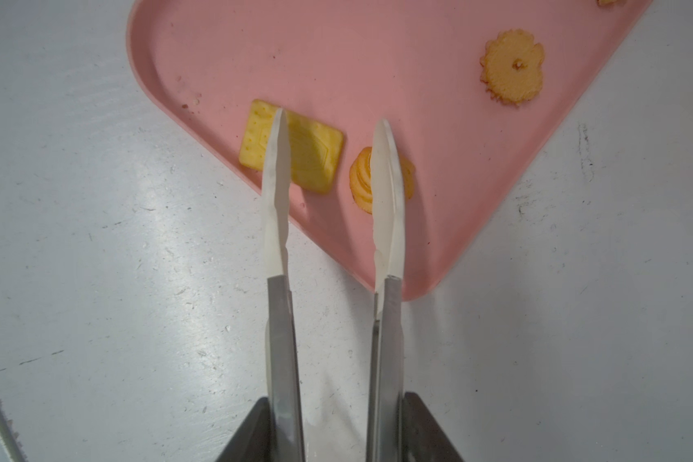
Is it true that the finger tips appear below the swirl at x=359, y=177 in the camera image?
Yes.
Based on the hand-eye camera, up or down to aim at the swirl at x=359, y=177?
Up.
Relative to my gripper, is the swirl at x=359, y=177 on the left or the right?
Right.
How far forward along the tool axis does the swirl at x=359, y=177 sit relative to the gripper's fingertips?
10.5 cm.
